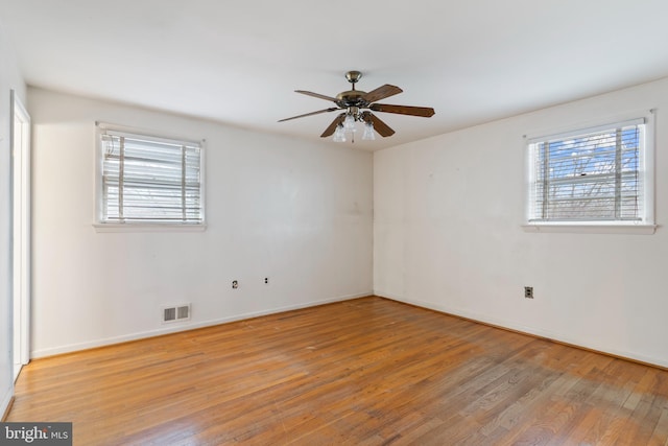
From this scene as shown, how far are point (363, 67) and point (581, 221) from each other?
268 centimetres

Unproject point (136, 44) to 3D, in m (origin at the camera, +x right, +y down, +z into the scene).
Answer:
(-1.37, -1.24, 2.30)

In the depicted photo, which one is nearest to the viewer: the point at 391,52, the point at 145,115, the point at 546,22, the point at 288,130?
the point at 546,22

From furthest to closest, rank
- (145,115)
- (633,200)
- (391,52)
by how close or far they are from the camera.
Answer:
1. (145,115)
2. (633,200)
3. (391,52)

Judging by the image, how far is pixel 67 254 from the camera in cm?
318

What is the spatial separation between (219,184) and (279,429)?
295 centimetres

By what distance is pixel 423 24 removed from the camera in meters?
2.08

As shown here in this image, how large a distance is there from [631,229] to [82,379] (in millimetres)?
4852

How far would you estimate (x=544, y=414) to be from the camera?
2.17 metres

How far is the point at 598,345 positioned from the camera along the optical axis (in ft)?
10.5

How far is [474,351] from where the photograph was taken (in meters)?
3.23

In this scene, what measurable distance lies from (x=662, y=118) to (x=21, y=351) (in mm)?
5880

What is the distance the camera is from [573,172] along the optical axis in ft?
11.2

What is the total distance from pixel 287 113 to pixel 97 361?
3046mm

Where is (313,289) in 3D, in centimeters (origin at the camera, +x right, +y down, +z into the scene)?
(-31, 101, 502)

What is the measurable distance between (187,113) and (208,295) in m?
2.14

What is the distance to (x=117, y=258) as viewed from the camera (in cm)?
343

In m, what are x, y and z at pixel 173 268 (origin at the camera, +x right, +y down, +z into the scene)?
(-1.83, 0.53, 3.79)

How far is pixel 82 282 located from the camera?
10.6 feet

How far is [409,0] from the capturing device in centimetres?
185

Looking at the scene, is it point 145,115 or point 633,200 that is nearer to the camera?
point 633,200

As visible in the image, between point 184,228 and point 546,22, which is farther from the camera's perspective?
point 184,228

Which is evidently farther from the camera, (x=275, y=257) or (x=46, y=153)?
(x=275, y=257)
